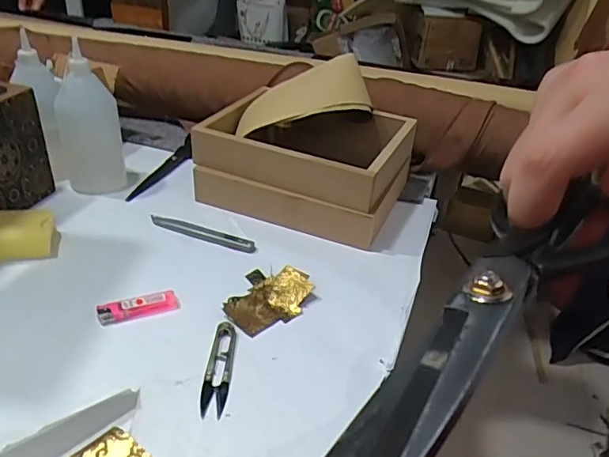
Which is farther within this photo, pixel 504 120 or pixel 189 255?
pixel 504 120

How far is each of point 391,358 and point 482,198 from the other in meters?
1.347

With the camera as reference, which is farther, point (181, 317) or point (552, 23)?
point (552, 23)

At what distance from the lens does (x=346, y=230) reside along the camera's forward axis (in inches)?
25.56

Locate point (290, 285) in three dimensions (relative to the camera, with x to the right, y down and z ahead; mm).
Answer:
(-15, 62, 556)

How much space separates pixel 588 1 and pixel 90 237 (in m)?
1.774

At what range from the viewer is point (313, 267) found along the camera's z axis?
1.929 ft

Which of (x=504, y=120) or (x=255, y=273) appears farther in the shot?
(x=504, y=120)

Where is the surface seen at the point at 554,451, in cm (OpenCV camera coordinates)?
(60.2, 53.6, 124.5)

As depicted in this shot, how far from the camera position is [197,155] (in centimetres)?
67.9

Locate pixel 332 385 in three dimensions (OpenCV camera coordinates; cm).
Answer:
(2.5, 14.0, 46.1)

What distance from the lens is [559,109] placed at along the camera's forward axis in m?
0.216

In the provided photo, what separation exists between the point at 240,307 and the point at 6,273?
0.250 meters

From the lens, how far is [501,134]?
762 mm

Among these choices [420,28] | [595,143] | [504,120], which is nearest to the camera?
[595,143]

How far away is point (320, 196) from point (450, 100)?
1.031 ft

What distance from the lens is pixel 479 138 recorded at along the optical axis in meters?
0.767

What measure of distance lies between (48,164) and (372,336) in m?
0.470

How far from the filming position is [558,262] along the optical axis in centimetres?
18.8

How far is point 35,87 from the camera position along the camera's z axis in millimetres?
644

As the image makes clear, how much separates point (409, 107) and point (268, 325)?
46.5 centimetres

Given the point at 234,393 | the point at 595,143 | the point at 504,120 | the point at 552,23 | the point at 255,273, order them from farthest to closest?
the point at 552,23
the point at 504,120
the point at 255,273
the point at 234,393
the point at 595,143

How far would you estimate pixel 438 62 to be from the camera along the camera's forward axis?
1806 millimetres
